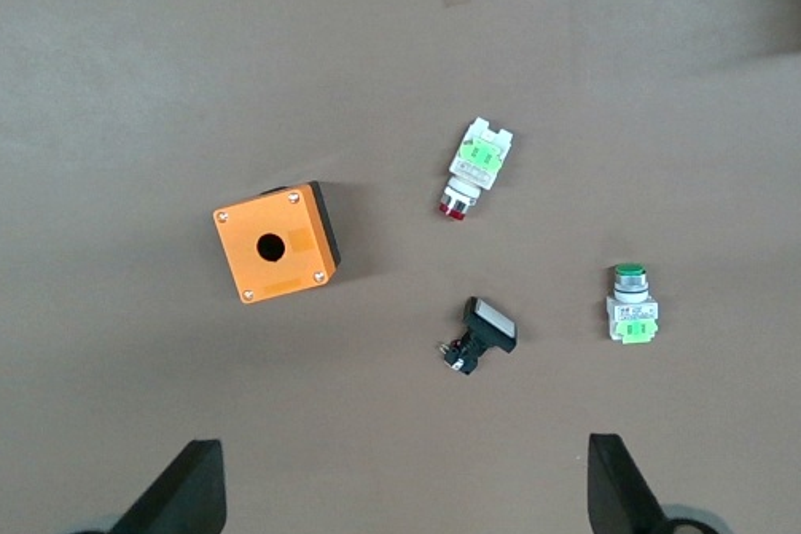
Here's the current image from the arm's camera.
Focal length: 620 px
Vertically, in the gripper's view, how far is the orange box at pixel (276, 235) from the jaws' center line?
A correction of 2.2 centimeters up.

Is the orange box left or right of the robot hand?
My answer: left.

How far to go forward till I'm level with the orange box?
Roughly 30.9 centimeters ahead of the tips.

